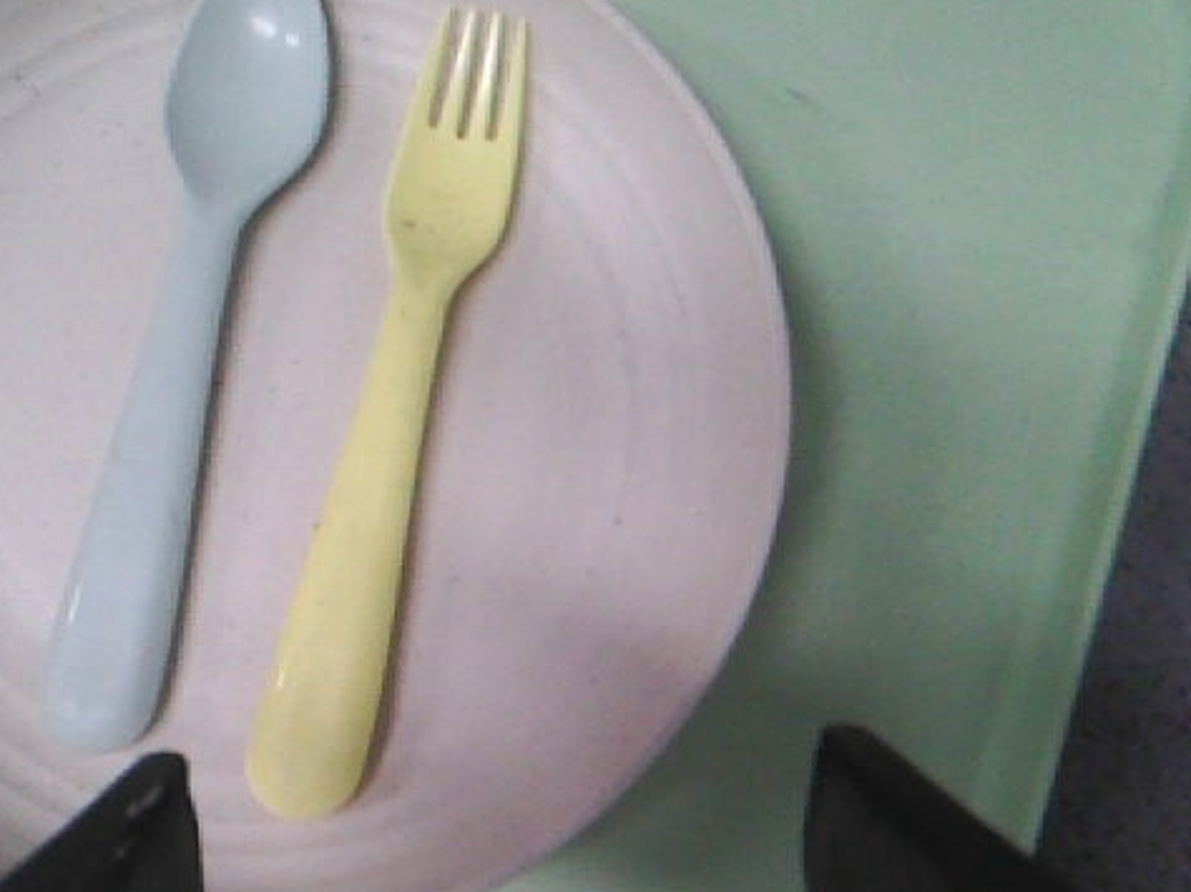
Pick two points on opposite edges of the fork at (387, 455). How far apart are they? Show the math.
Actual size ≈ 16.8 cm
Edge pixels: (297, 821), (496, 14)
Size in the image = √((496 - 297)² + (821 - 14)²) = 831 px
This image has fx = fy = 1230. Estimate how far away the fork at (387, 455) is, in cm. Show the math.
Depth = focal length × actual size / size in the image = 1230 × 16.8 / 831 = 24.9 cm
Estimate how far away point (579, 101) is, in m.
0.26
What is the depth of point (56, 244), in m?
0.26
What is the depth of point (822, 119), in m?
0.27
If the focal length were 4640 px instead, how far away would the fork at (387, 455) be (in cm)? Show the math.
Depth = focal length × actual size / size in the image = 4640 × 16.8 / 831 = 93.8 cm
